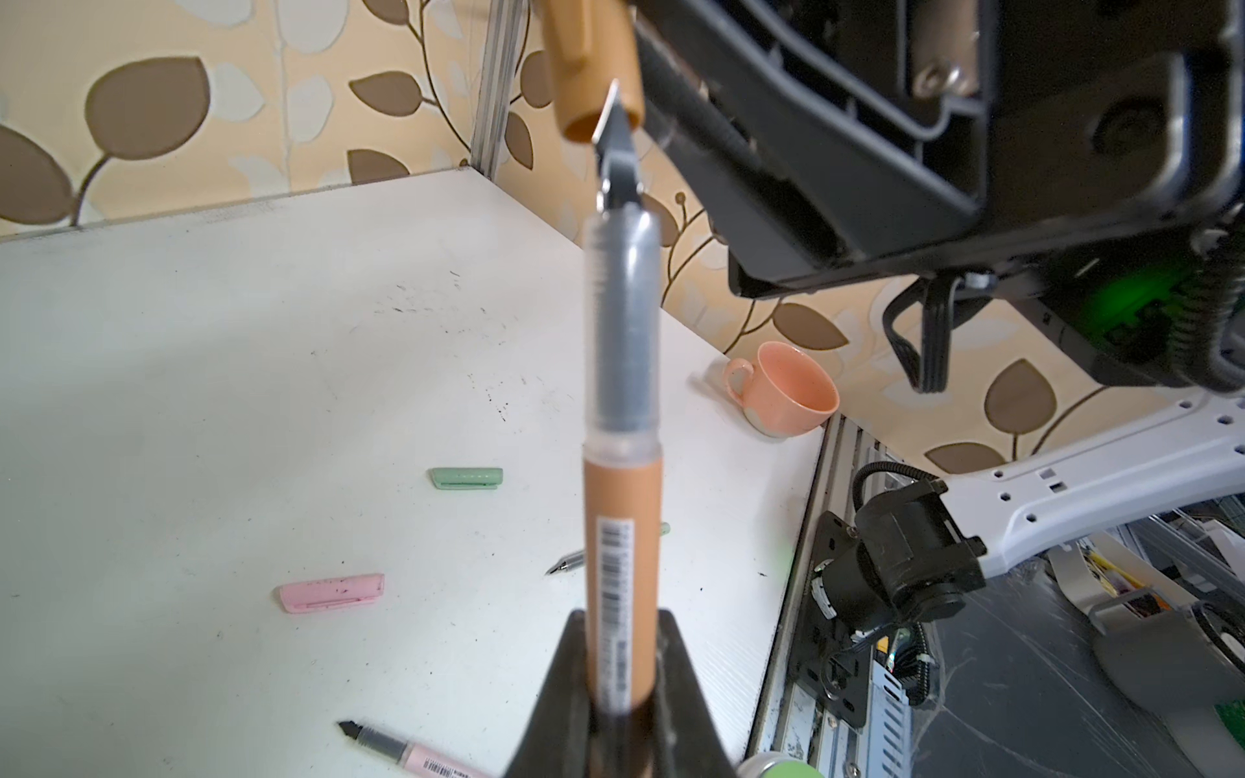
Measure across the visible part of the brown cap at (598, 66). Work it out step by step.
Real span ≈ 1.3 cm
Edges: (549, 73), (638, 61)
Span in the image = √((638 - 549)² + (73 - 61)²) = 90 px
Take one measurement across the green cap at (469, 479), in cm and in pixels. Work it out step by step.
Real span ≈ 5.9 cm
Edges: (429, 479), (502, 479)
Span in the image = 502 - 429 = 73 px
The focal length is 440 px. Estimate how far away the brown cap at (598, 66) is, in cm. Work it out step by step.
Depth = focal length · real span / span in the image = 440 · 1.3 / 90 = 6.4 cm
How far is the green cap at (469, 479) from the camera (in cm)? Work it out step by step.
Depth = focal length · real span / span in the image = 440 · 5.9 / 73 = 35.6 cm
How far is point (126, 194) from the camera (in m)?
0.432
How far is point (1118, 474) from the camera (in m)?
0.289
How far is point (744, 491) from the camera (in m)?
0.493
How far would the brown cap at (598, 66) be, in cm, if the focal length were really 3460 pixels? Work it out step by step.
Depth = focal length · real span / span in the image = 3460 · 1.3 / 90 = 50.0 cm
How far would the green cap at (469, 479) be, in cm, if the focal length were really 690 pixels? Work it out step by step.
Depth = focal length · real span / span in the image = 690 · 5.9 / 73 = 55.8 cm
